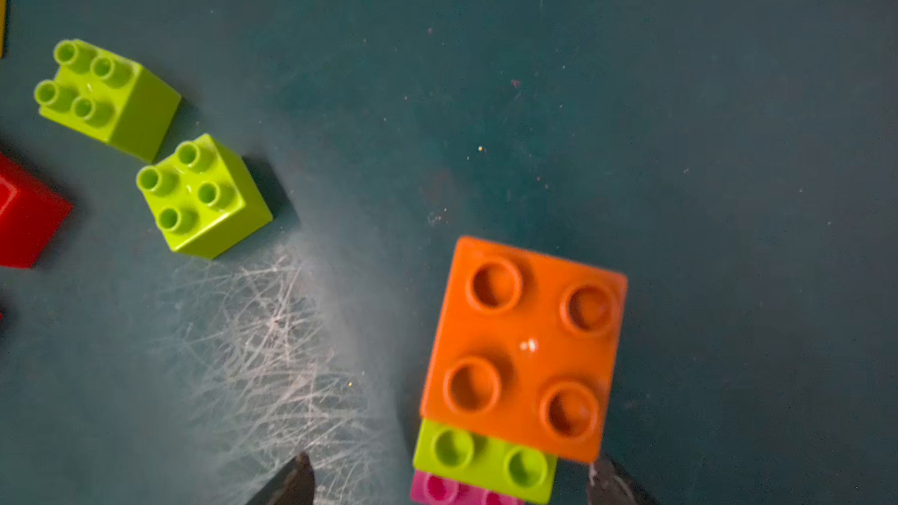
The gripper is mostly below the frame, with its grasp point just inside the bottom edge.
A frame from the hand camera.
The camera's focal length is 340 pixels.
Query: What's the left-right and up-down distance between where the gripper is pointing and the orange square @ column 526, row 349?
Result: Right by 1.5 cm; up by 5.1 cm
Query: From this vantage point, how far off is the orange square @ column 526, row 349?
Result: Approx. 6.0 cm
